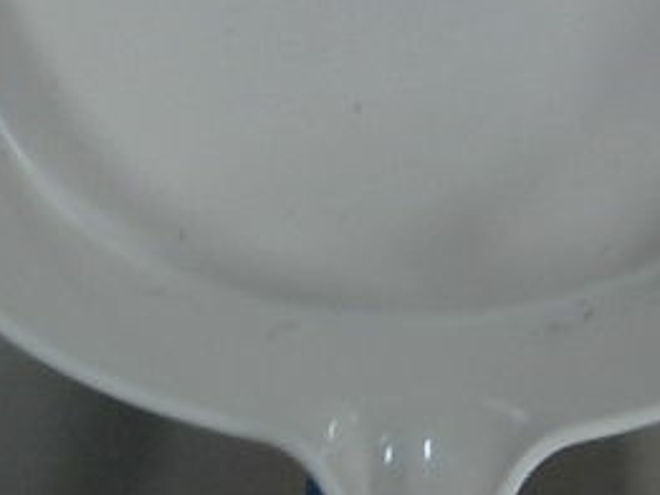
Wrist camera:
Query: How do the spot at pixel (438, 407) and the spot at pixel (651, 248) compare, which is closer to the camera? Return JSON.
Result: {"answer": "spot at pixel (438, 407)"}
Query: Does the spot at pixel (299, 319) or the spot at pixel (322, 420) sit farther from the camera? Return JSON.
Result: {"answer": "spot at pixel (299, 319)"}
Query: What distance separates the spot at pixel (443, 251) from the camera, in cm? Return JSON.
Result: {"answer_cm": 25.8}
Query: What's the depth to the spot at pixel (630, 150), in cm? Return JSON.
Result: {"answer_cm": 25.4}
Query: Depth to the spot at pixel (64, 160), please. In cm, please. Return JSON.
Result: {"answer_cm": 25.7}
